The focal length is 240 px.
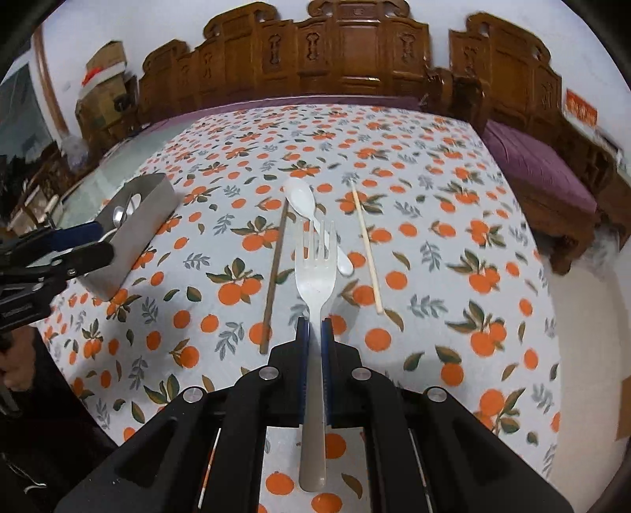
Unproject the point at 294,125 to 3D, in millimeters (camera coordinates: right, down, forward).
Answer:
(-44, -317, 479)

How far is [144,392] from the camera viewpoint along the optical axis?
6.55 inches

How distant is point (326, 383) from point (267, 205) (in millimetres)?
262

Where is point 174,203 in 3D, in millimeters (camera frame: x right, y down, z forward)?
(-217, -98, 326)

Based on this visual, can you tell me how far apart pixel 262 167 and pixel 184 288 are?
9.21 inches

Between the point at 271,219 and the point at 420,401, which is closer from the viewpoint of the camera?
the point at 420,401

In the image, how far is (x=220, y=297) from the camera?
0.740ft

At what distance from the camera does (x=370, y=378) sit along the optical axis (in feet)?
0.25

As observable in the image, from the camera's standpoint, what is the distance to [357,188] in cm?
30.8

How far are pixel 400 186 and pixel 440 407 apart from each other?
0.30 meters

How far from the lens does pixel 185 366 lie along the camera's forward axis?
184 mm

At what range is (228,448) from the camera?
0.05 meters

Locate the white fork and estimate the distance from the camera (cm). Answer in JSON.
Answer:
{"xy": [316, 276], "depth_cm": 14.8}

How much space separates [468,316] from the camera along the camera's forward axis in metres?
0.19

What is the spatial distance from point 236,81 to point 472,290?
1.56 m

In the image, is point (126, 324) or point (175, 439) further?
point (126, 324)

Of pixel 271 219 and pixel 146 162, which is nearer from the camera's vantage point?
pixel 271 219

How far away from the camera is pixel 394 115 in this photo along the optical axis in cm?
48.9
